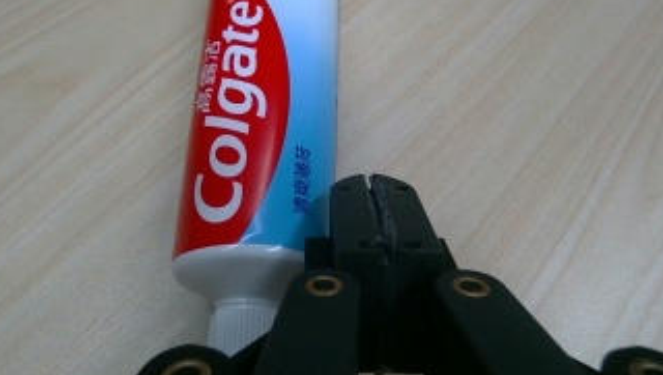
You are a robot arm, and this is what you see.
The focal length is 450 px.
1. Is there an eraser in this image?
Nope.
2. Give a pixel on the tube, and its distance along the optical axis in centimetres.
x=253, y=110, 12 cm
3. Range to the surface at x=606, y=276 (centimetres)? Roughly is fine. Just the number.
13
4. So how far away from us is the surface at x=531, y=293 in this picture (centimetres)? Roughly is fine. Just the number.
13
